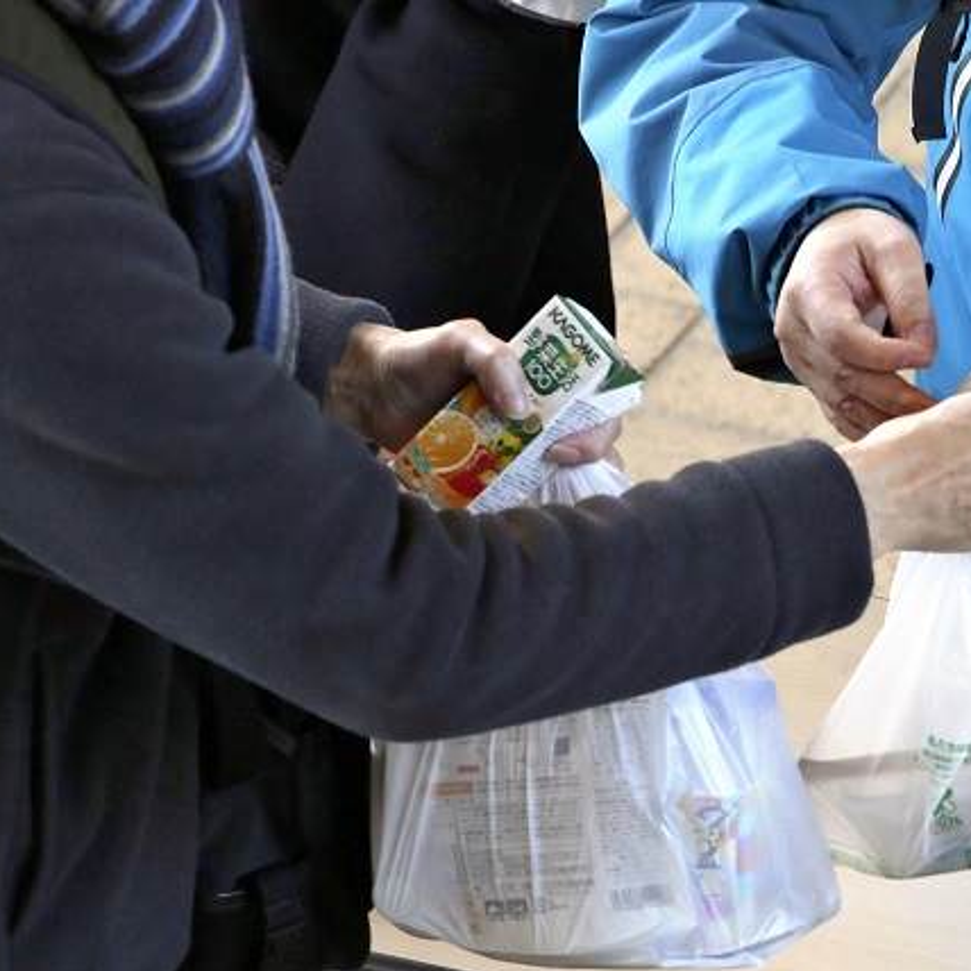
> What distance is there between the juice carton located at (x=520, y=445) and the bag filled with groceries located at (x=602, y=777)?
About 16 cm.
> The bag filled with groceries located at (x=602, y=777) is how far from the camera?
It's about 172 cm away.
> Could you estimate how far the black strap buckle located at (x=282, y=933) is from the camera?
164 cm.
> What's the distance from my viewpoint to the point at (x=486, y=157)?
Looks like 216 cm.
